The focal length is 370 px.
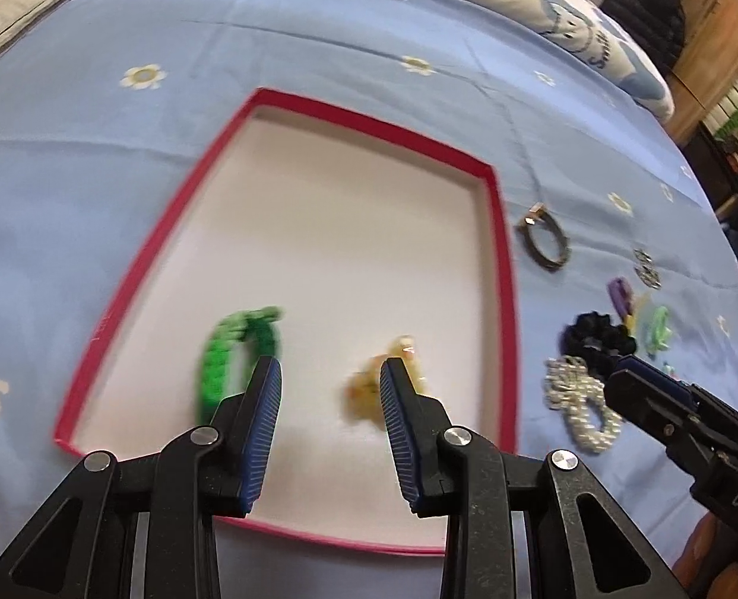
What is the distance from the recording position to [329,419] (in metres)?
0.179

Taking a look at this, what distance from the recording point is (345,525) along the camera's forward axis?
0.155 m

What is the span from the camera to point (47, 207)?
0.561 ft

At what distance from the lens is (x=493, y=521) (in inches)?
2.24

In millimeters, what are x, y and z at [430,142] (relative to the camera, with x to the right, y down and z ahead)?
(54, -131, 286)

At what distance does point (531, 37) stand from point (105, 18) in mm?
864

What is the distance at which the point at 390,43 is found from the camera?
1.322 feet

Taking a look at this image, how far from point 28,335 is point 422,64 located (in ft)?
1.606

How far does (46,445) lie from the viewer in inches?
4.53

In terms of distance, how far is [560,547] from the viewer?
0.173ft

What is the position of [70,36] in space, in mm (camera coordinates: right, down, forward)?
(-364, -326, 248)

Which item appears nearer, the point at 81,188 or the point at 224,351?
the point at 224,351

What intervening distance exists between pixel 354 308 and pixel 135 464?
0.159 m

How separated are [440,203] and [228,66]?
24.5cm

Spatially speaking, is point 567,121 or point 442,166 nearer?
point 442,166

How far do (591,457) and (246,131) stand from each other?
14.38 inches

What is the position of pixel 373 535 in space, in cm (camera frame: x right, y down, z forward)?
(0.5, 11.8, 15.6)

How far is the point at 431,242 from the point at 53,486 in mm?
279

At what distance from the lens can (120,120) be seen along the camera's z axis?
0.727 feet

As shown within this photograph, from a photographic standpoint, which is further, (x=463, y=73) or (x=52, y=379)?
(x=463, y=73)

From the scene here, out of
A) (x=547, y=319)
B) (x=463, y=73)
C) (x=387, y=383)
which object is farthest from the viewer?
(x=463, y=73)

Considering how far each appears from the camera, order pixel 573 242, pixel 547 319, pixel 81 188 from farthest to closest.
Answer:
pixel 573 242 > pixel 547 319 > pixel 81 188

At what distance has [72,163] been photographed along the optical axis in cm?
19.1
